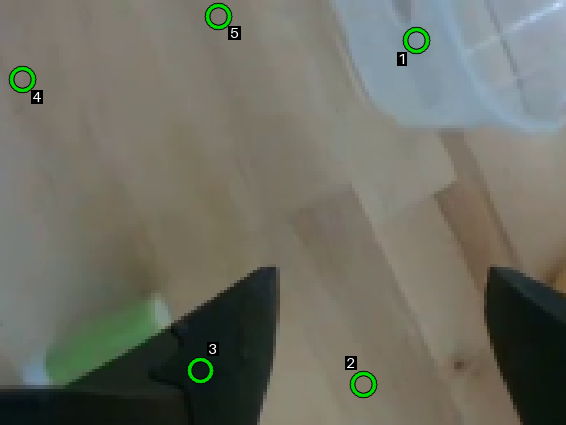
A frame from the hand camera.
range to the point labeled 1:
7 inches.
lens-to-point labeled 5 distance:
7 inches.
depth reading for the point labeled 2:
8 inches.
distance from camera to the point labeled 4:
7 inches.
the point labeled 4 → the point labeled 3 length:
6 inches.
